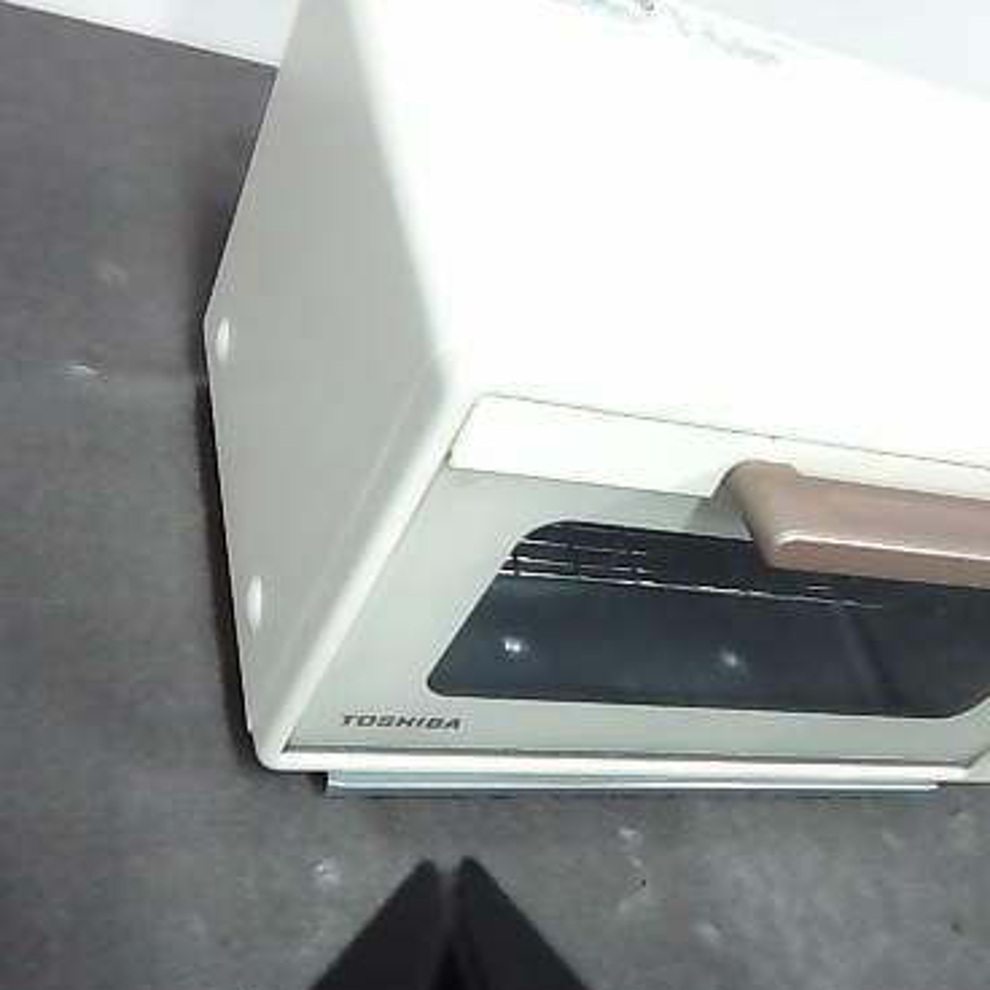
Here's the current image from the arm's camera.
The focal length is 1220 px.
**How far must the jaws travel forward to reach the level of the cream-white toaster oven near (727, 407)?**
Approximately 0.184 metres.

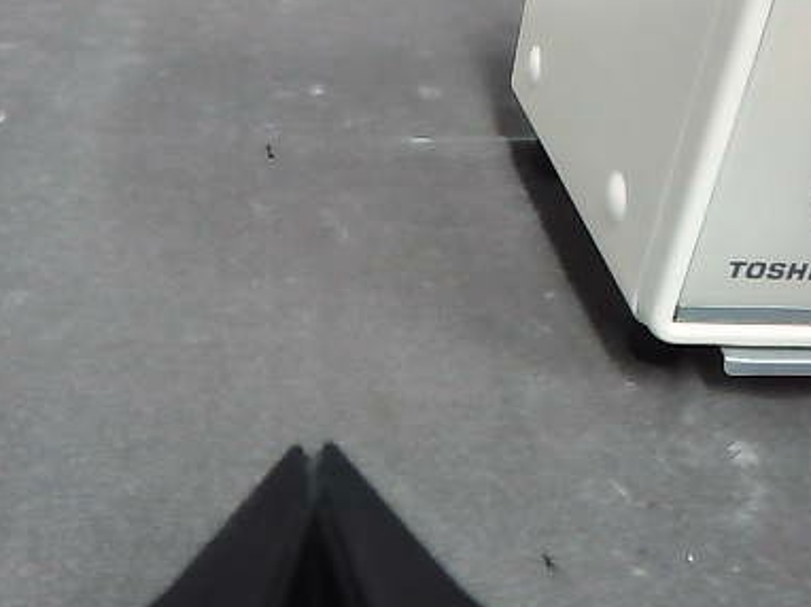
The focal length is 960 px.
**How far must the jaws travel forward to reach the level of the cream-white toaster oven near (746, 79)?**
Approximately 0.164 metres.

